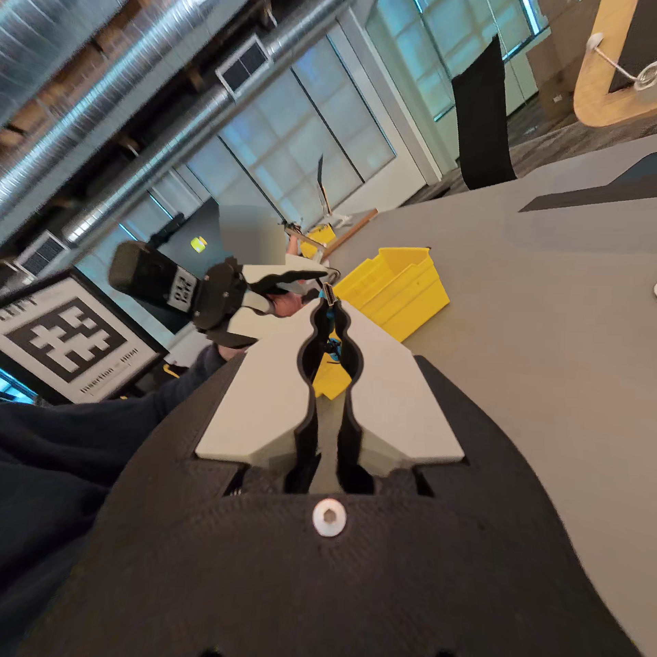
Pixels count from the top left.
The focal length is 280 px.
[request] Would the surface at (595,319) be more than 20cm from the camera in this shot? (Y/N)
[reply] Y
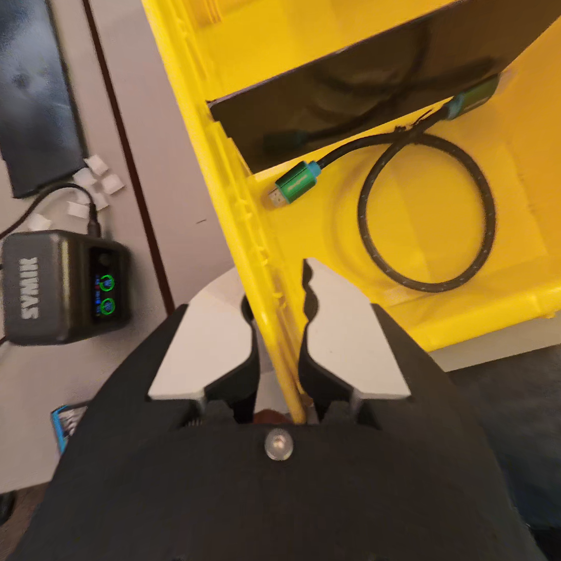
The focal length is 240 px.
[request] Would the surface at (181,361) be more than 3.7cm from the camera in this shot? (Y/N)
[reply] Y
